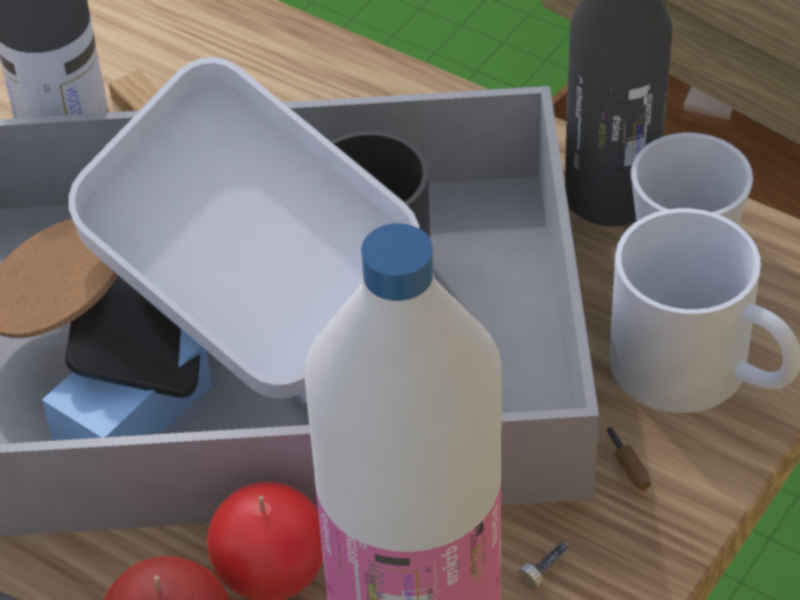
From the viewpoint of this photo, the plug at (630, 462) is 1.17m away.
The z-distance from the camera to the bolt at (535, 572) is 1.11m.
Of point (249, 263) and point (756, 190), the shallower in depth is point (249, 263).
